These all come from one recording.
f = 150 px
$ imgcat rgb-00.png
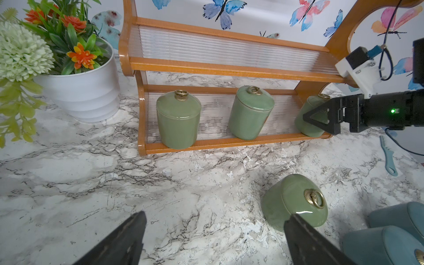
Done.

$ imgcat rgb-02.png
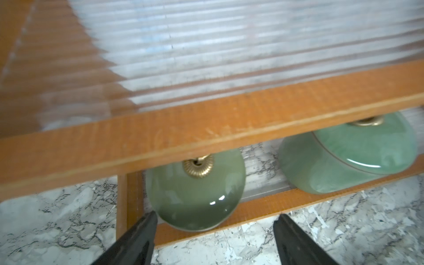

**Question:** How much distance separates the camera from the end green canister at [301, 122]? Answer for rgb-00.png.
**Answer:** The depth is 36.9 centimetres.

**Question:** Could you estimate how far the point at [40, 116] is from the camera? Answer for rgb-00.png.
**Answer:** Maybe 29.0 centimetres.

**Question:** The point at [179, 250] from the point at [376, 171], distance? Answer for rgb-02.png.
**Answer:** 19.7 centimetres

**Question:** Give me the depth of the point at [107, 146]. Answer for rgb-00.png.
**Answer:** 28.7 centimetres or so.

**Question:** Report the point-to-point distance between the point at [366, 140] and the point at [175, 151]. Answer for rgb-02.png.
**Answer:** Roughly 13.6 centimetres.

